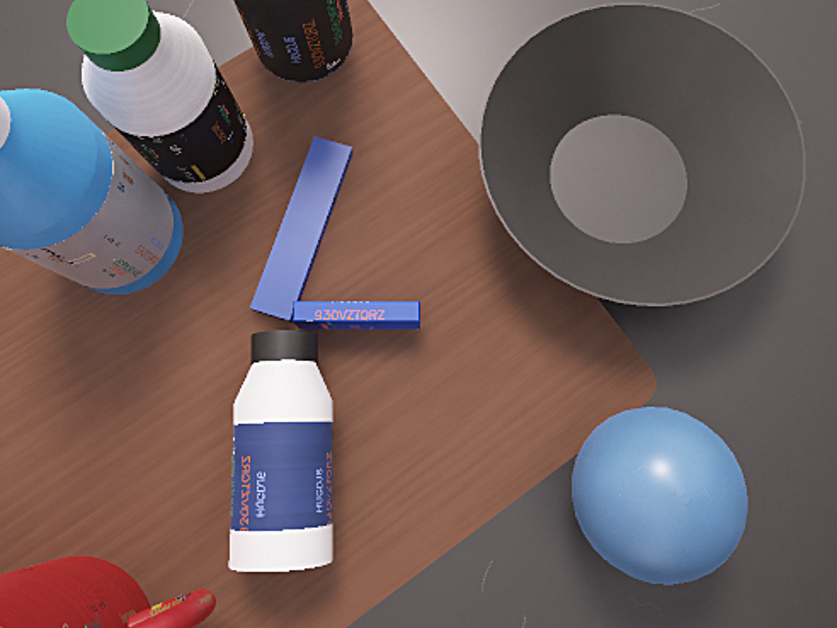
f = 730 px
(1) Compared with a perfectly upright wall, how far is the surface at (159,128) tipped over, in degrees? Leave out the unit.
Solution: 2
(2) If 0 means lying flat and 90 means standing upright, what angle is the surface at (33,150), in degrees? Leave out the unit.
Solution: 59
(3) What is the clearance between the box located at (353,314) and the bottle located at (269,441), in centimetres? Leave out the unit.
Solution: 0.6
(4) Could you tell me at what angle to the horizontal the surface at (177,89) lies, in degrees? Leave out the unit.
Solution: 61
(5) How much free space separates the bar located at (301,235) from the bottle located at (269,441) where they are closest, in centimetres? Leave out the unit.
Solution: 0.9
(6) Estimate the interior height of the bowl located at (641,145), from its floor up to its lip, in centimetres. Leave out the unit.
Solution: 4.2
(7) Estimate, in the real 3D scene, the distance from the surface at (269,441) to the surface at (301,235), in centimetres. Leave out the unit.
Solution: 10.5
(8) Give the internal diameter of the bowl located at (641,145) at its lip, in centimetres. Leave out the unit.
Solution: 14.7
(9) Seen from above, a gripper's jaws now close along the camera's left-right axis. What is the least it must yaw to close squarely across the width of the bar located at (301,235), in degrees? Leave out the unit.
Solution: 21
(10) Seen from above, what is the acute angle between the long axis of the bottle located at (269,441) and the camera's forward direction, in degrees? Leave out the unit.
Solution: 2
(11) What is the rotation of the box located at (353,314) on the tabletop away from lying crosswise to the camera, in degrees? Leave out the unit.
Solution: 0
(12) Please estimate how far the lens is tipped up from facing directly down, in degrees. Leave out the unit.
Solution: 10
